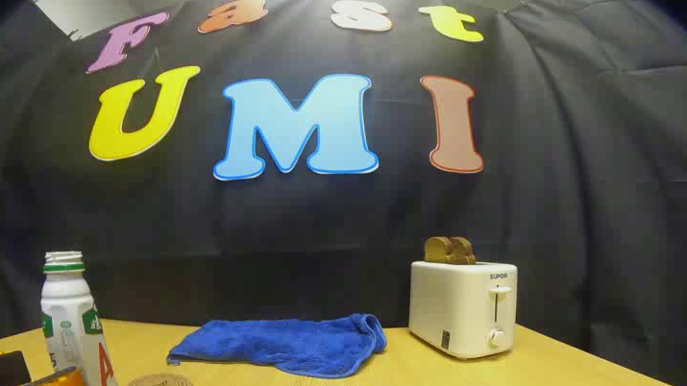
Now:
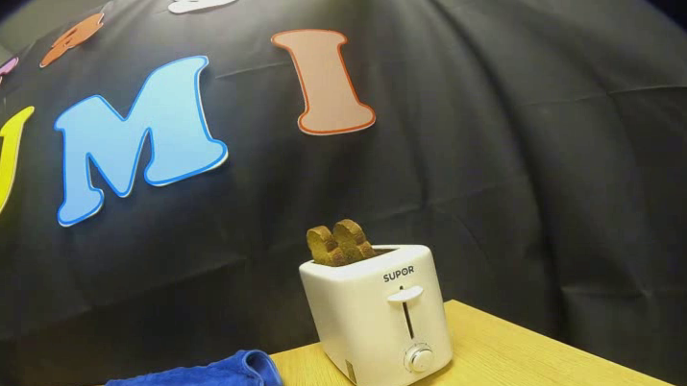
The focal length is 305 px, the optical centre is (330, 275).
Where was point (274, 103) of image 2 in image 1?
[413, 134]
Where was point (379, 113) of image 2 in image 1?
[486, 163]
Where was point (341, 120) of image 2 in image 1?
[459, 162]
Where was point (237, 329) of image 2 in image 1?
[342, 302]
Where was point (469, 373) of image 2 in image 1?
[521, 359]
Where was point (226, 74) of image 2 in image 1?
[383, 99]
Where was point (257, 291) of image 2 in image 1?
[368, 276]
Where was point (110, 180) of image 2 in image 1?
[274, 155]
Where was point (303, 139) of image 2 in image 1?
[429, 169]
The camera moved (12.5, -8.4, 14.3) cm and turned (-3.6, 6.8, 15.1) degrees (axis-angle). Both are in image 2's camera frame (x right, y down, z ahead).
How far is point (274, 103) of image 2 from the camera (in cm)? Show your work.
In image 1: (413, 134)
Lens distortion: too large to triangulate
Estimated depth: about 48.9 cm
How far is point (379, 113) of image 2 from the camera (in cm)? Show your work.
In image 1: (486, 163)
Lens distortion: too large to triangulate
Estimated depth: about 54.5 cm
